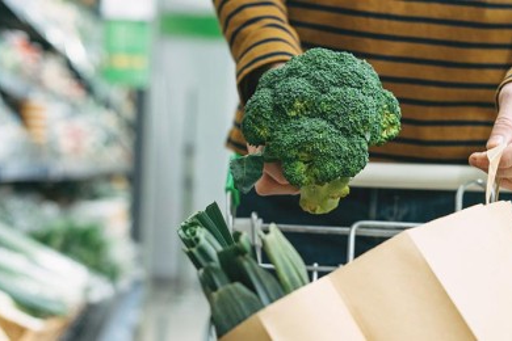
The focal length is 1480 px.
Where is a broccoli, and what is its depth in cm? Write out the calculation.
Location: (317, 125)
Endpoints: (243, 190), (373, 71)
Span in the image = sqrt((373 - 243)**2 + (190 - 71)**2) = 176 px
Physical span ~ 17.0 cm
Depth = focal length * physical span / span in the image = 1480 * 17.0 / 176 = 143.0 cm
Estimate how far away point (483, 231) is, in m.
1.333
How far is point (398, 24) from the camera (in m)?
1.851
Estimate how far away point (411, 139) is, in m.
1.859
